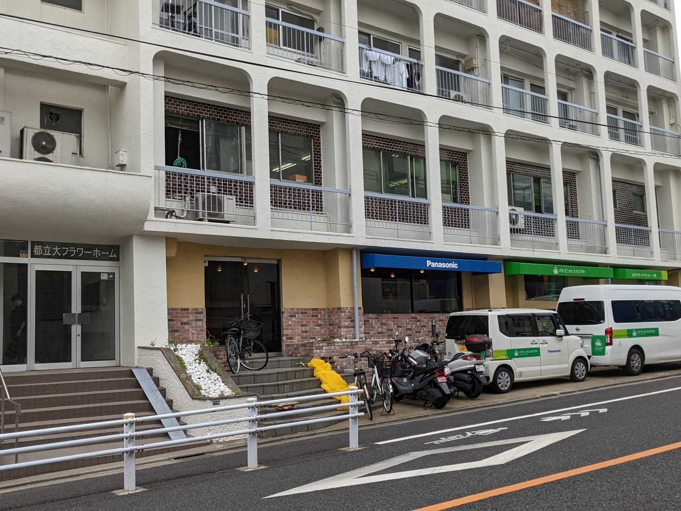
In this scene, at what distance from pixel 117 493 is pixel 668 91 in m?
26.9

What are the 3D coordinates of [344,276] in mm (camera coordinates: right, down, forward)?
(111, 524, 18141)

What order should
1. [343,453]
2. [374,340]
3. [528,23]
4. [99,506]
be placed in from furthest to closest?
1. [528,23]
2. [374,340]
3. [343,453]
4. [99,506]

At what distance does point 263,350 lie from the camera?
50.5 ft

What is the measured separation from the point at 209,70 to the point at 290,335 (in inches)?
262

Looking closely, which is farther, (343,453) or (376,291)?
(376,291)

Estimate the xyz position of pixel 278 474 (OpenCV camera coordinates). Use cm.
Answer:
(-73, 256, 832)

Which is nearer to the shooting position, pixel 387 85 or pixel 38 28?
pixel 38 28

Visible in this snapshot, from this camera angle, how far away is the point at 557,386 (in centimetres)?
1711

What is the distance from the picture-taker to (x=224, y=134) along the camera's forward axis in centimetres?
1731

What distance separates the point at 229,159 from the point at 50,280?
16.7 feet

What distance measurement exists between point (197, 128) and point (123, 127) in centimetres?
193

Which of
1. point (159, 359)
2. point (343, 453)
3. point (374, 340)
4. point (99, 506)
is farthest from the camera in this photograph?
point (374, 340)

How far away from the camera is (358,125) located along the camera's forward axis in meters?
18.3

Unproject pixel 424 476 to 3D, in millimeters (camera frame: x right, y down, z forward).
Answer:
(898, 2372, 7605)

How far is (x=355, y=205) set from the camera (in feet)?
59.0

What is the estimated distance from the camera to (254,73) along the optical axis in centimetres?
1652

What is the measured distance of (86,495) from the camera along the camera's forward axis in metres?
8.04

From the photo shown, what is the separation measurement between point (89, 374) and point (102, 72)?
20.7ft

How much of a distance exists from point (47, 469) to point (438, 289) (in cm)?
1317

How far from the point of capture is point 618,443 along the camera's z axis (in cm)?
881

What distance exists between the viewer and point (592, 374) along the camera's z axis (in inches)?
775

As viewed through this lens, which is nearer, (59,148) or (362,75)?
(59,148)
